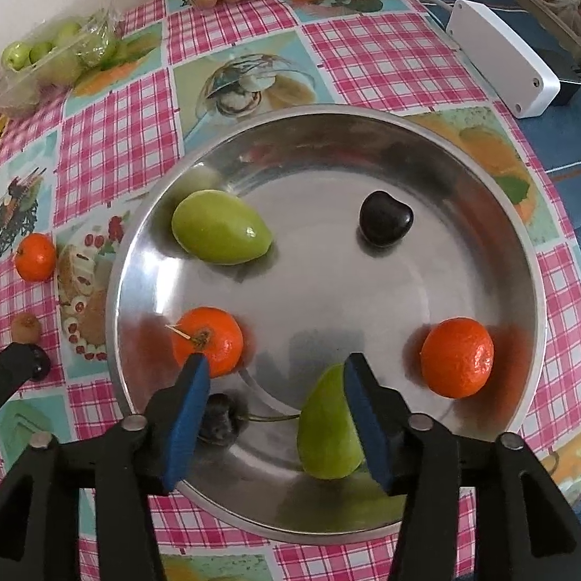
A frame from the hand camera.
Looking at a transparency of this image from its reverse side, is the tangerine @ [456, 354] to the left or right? left
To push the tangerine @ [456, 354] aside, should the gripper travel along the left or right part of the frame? right
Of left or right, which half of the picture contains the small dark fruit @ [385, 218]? right
